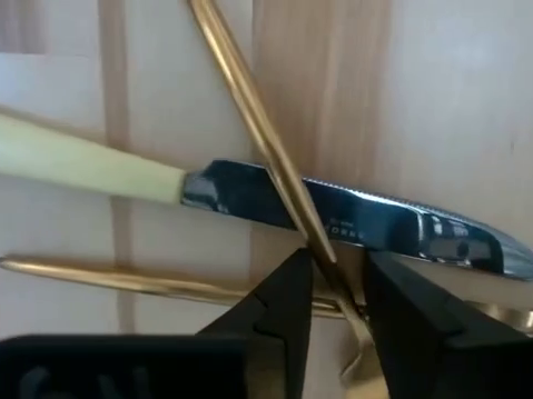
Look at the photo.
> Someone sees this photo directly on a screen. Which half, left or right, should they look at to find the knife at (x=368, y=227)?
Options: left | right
right
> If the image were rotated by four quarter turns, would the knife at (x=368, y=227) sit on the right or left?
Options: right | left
right
